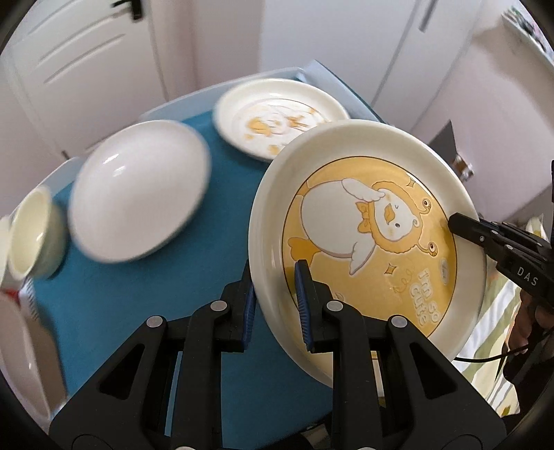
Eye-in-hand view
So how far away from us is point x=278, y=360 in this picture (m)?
0.149 meters.
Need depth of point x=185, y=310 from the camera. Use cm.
15.8 centimeters.
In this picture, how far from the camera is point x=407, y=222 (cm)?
15.3 centimeters.
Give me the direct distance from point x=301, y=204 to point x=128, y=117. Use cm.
115.7 centimeters.
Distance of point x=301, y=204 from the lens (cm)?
14.6 centimeters.
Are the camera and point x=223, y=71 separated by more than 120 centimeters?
No.
